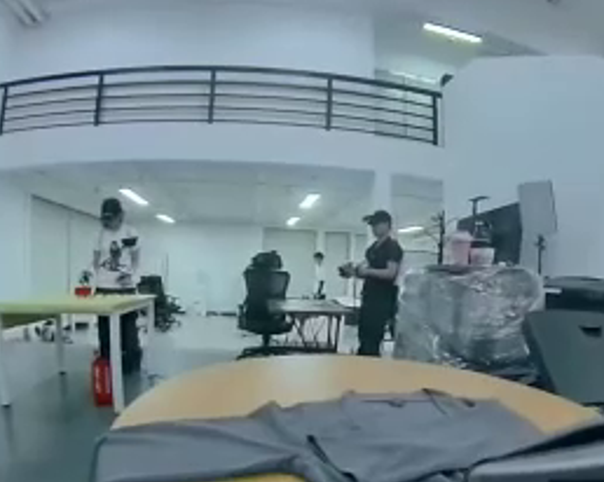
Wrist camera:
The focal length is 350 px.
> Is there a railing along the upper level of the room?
Yes, a dark railing runs along the upper level.
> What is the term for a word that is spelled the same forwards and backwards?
Such a word is called a palindrome.
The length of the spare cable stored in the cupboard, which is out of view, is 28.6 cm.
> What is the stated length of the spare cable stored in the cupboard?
The stated length of the spare cable is 28.6 cm.
> Estimate depth: point [373, 85]. Use meters. Digits only.
4.84
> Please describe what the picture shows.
The picture shows a bright indoor workspace with a grey garment lying on a rounded wooden-coloured table in the foreground, and people, desks and an office chair beneath a railed balcony in the background.
> how far away is the garment at [359, 429] from the camera in this shot
Use meters. Digits only.
0.52
> Point [36, 31] is how far from the camera? Use meters. Digits only.
4.31
> What is the true 3D distance from point [106, 218] to the garment at [359, 429]? Use meters. Digits only.
3.59
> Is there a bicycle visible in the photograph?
No, there is not.
